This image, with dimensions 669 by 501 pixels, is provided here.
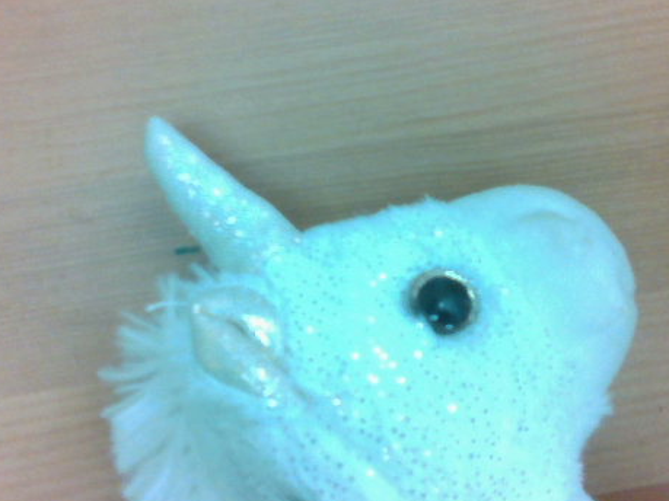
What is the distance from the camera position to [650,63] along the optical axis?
0.17m

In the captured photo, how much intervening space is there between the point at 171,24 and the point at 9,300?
0.194 feet

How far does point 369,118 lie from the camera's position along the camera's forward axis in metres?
0.17

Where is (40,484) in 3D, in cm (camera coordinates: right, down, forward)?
(-5.3, 4.2, 16.4)

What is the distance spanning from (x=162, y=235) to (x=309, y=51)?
0.04 meters

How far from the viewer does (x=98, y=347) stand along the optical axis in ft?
0.54

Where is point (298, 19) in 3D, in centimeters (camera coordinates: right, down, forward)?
(-0.7, -4.4, 16.9)

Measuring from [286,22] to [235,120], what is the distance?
0.02 meters

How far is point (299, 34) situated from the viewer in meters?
0.17

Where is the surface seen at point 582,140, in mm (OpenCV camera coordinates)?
(49, -22, 174)

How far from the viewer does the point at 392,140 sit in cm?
17.0

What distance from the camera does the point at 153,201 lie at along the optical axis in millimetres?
165

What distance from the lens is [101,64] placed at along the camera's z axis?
16.5cm

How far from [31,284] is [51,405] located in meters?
0.02

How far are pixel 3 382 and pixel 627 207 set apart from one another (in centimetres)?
12.3

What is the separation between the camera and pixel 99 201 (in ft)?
0.54

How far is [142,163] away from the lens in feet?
0.54
